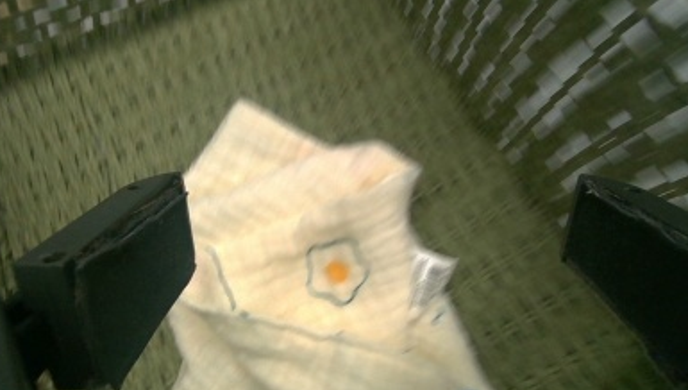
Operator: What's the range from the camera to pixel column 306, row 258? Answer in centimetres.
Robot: About 19.2 cm
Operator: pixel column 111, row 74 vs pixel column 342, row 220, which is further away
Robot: Pixel column 111, row 74
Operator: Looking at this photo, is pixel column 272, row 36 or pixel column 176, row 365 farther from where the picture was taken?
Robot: Pixel column 272, row 36
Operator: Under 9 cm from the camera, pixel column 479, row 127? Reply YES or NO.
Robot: NO
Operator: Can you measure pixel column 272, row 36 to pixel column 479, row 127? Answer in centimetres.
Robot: About 13.3 cm
